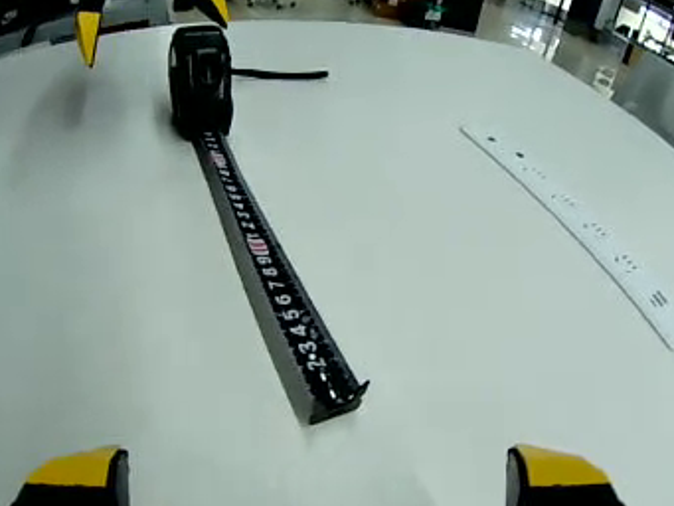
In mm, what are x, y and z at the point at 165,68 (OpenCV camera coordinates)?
(-204, -223, 437)

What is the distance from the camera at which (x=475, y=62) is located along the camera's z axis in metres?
0.658

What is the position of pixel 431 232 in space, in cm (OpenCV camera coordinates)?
(6.5, -1.4, 28.3)

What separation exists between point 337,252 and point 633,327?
22.4 centimetres

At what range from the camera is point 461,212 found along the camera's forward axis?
0.305 metres

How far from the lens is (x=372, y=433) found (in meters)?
0.173

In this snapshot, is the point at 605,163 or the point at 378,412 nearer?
the point at 378,412

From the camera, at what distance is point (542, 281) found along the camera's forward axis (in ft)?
0.870

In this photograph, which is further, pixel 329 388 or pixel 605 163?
pixel 605 163

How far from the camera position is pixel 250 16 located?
3551 millimetres

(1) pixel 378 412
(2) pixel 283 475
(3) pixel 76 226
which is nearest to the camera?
(2) pixel 283 475

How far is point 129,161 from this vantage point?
0.291m

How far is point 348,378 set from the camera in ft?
0.573

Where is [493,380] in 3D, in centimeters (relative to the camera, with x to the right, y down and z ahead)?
(8.2, 6.7, 20.2)

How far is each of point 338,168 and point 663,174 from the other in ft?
1.763

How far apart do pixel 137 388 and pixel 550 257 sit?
28.4cm

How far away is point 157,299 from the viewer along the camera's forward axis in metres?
0.205

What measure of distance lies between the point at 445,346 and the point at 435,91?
15.06 inches

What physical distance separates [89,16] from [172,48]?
0.082m

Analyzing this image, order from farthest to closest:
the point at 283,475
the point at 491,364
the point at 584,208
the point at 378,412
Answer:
the point at 584,208
the point at 491,364
the point at 378,412
the point at 283,475

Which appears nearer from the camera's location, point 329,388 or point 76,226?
point 329,388

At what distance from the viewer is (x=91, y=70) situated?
42.2cm

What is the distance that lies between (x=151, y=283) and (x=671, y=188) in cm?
65.3
